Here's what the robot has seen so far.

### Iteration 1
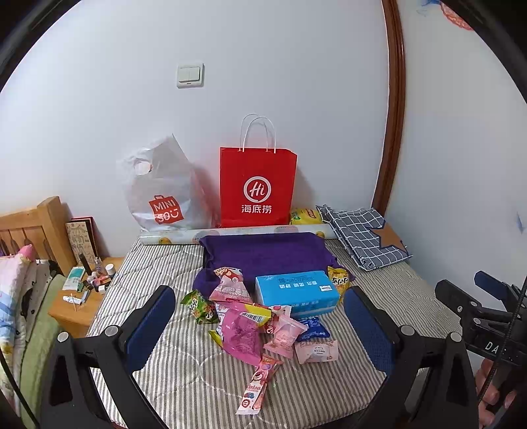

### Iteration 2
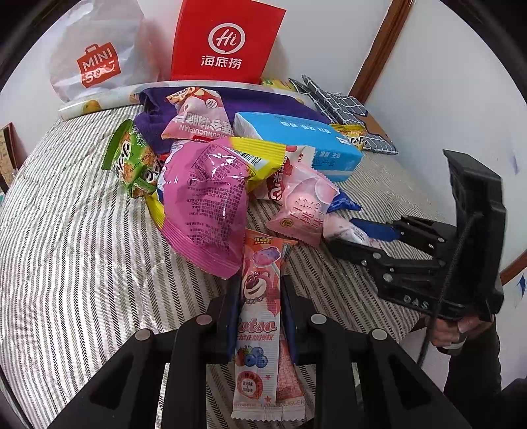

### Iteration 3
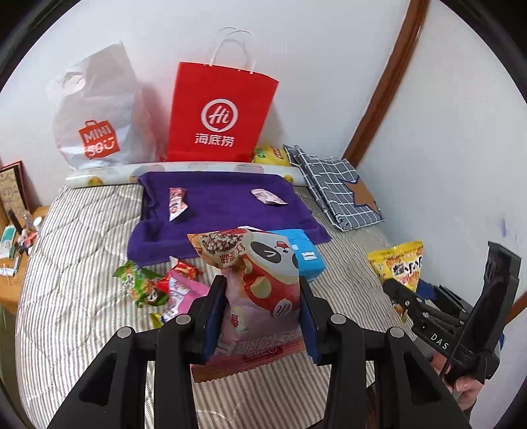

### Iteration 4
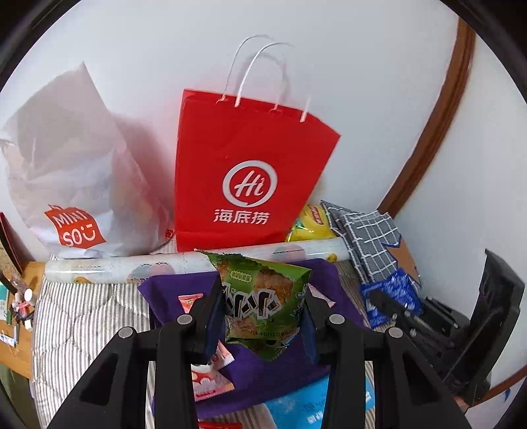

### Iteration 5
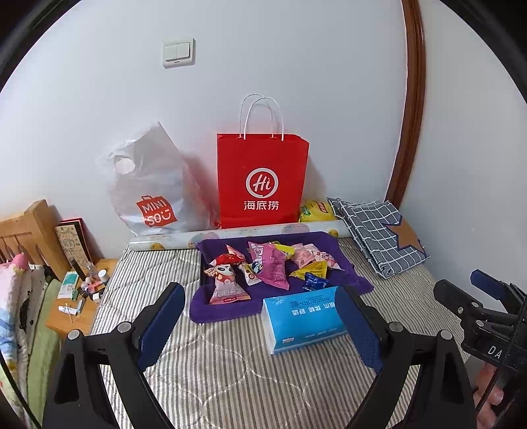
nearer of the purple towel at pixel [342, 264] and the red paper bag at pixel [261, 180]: the purple towel
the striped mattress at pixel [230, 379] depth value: 9.8 inches
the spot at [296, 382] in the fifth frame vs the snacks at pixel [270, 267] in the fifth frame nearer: the spot at [296, 382] in the fifth frame
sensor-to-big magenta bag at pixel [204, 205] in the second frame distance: 4.4 inches
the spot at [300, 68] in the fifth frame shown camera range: 17.0 inches
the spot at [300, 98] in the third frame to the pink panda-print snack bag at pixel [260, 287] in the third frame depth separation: 17.7 inches
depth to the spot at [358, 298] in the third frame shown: 13.4 inches
